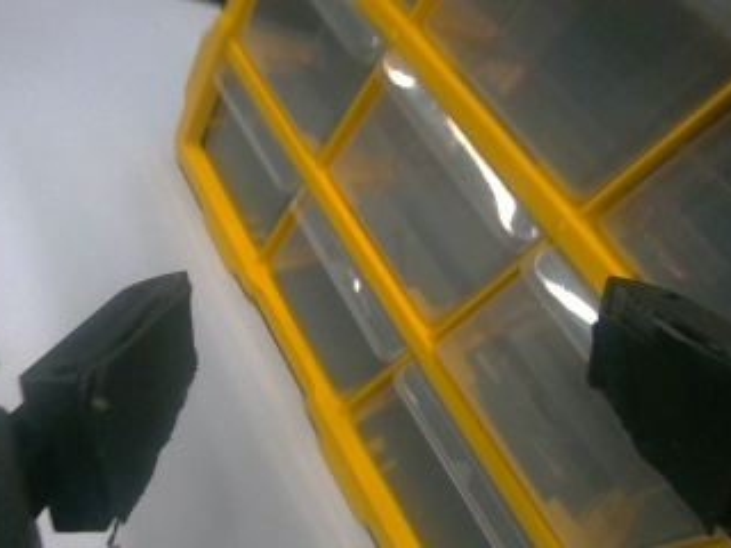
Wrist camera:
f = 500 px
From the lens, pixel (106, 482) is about 2.5 inches away.
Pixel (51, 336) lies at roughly 10.8 inches from the camera.
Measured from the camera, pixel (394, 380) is 10.4 inches away.
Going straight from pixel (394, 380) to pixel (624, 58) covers 6.9 inches.
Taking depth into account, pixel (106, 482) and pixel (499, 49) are 8.5 inches apart.
